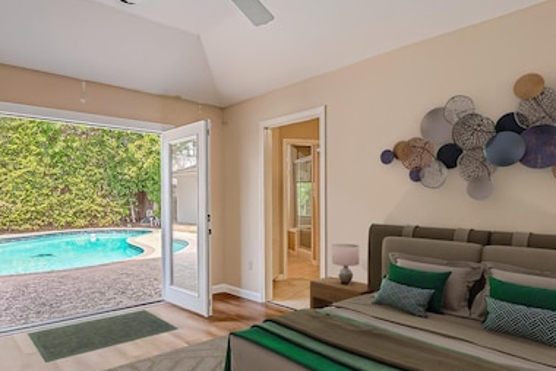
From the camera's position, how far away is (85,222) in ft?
35.0

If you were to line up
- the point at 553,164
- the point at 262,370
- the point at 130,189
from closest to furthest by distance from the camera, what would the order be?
the point at 262,370 < the point at 553,164 < the point at 130,189

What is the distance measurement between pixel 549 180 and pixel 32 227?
1126cm

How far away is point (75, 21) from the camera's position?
3.42 m

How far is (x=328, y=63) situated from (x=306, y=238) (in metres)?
5.13

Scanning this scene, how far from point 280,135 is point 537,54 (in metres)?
3.86

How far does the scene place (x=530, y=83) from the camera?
115 inches

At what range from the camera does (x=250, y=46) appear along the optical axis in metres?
4.14

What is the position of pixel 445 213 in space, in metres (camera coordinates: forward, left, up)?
(3.34, -1.41, -0.26)

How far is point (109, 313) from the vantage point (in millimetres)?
4242

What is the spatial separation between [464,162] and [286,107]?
218 cm

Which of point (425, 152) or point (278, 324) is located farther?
point (425, 152)

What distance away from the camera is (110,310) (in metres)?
4.34

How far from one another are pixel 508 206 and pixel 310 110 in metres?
2.18

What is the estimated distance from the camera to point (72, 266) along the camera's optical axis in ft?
24.4

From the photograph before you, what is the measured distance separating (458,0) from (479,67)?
541 millimetres

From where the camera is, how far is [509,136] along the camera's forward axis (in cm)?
295

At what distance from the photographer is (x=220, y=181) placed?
215 inches

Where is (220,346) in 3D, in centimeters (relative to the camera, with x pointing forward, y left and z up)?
(337, 55, -150)

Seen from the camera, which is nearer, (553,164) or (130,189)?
(553,164)

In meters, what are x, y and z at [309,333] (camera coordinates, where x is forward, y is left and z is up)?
(2.07, -0.16, -0.83)

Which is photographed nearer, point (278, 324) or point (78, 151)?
point (278, 324)

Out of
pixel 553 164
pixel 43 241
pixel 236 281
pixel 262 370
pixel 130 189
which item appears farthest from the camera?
pixel 130 189
